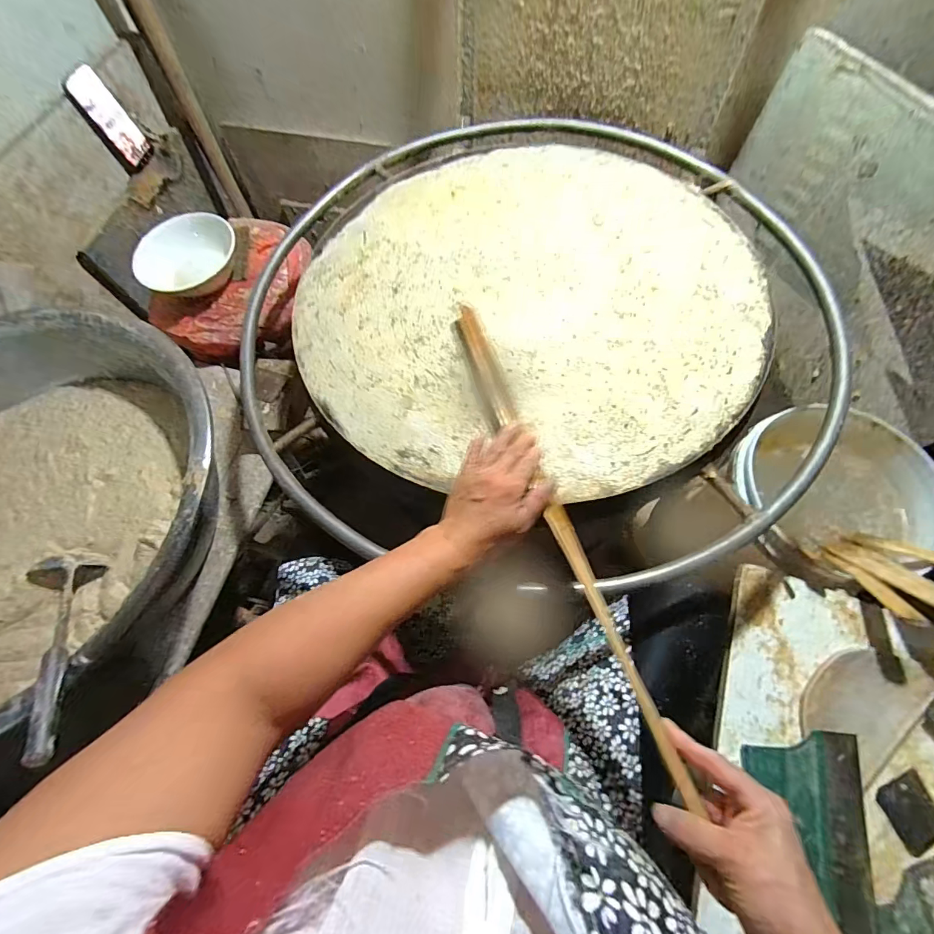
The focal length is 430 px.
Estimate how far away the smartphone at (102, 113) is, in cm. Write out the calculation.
Edges: (71, 72), (145, 165)
Actual size across the line of sight ≈ 23.7 cm
Size in pixels = sqrt((145 - 71)^2 + (165 - 72)^2) = 119 px
Distance from the camera = focal length * actual size / size in pixels = 430 * 23.7 / 119 = 85.6 cm
